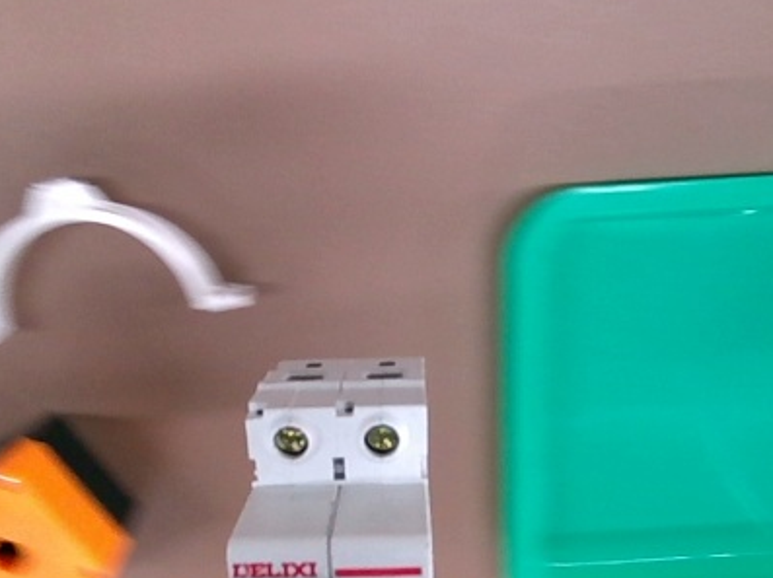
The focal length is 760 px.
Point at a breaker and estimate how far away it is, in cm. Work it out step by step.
Position in the image: (330, 549)
Opposite edges: (230, 569), (431, 565)
Size in pixels = sqrt((431 - 230)**2 + (569 - 565)**2) = 201 px
Actual size ~ 3.5 cm
Depth = focal length * actual size / size in pixels = 760 * 3.5 / 201 = 13.2 cm
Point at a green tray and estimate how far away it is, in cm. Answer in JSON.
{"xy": [758, 366], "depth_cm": 41.6}
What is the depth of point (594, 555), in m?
0.465
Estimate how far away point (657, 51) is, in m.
0.351
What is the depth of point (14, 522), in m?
0.373
